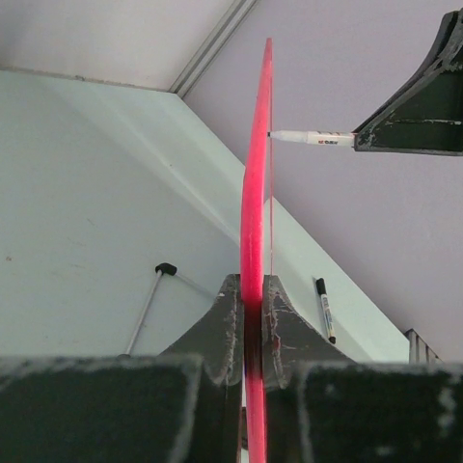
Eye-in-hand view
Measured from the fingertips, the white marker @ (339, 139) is 21 centimeters away.
